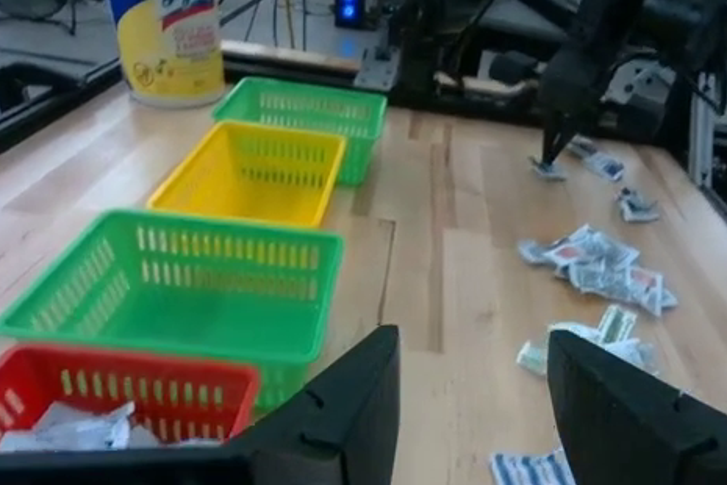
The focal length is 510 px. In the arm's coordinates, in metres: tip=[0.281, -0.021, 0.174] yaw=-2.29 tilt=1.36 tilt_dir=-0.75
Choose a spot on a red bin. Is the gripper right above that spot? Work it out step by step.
Red bin: at (88, 401)
Spot straight below the gripper: below the picture
Error right in the picture: about -0.157 m
Error up in the picture: about 0.086 m
Picture right, in the arm's axes = (cos(yaw), sin(yaw)) = (cos(-2.29), sin(-2.29)) = (-0.659, -0.752)
Picture up, in the arm's axes = (-sin(yaw), cos(yaw)) = (0.752, -0.659)
Move = error right * picture right + error up * picture up = -0.157 * (-0.659, -0.752) + 0.086 * (0.752, -0.659) = (0.168, 0.061) m
Target = tip + move = (0.281, -0.021) + (0.168, 0.061) = (0.449, 0.040) m
Distance to move = sqrt(0.168^2 + 0.061^2) = 0.179 m
Lined up (within 0.02 m)? 0.179 >= 0.02, so no
